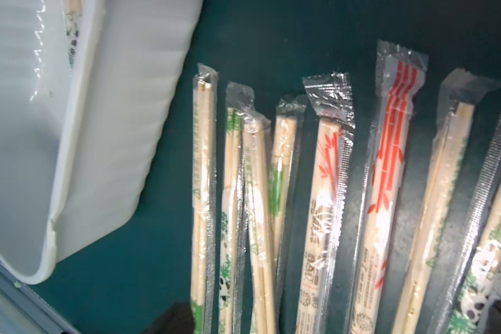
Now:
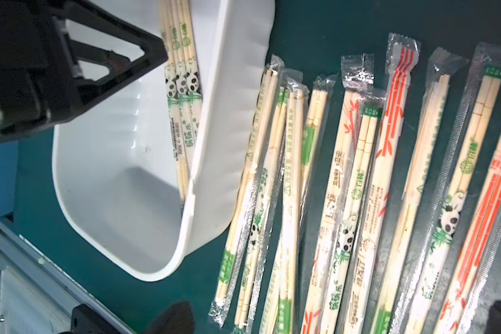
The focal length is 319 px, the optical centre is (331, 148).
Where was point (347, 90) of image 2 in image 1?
[322, 120]
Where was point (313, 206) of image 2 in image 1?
[290, 263]
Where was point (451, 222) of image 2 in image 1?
[475, 308]
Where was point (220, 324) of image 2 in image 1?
out of view
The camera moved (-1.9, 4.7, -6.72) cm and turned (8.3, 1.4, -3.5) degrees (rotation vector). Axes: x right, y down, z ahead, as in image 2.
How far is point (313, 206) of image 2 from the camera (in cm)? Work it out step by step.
Match in image 1: (290, 263)
Lens distortion: small, but non-square pixels can throw off triangulation
Depth by eye ~ 24.3 cm
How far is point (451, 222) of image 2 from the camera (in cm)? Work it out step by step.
Match in image 1: (475, 308)
Lens distortion: small, but non-square pixels can throw off triangulation
Depth by eye ~ 19.9 cm
